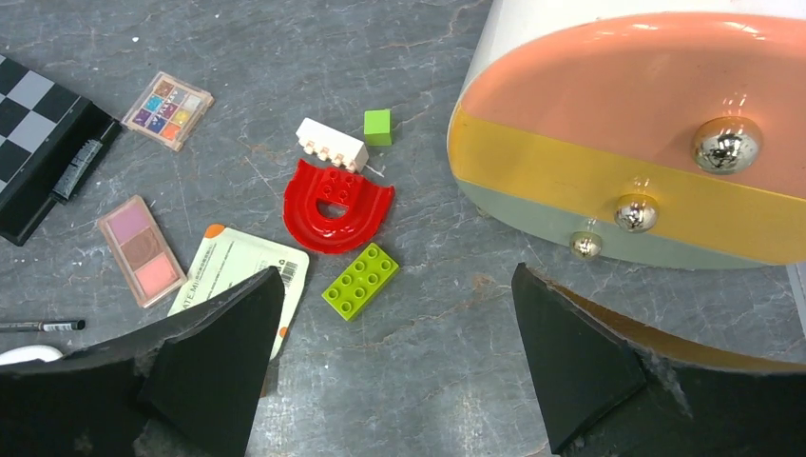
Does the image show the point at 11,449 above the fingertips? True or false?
False.
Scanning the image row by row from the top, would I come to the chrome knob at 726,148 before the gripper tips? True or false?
True.
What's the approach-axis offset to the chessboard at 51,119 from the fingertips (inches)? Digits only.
10.1
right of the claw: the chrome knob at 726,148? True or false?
True.
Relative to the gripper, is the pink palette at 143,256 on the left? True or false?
True.
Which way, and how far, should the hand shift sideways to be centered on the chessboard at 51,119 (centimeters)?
left 34.2
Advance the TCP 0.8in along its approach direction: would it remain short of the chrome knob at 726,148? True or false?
True.
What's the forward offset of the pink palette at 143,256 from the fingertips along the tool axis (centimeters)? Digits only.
14.0
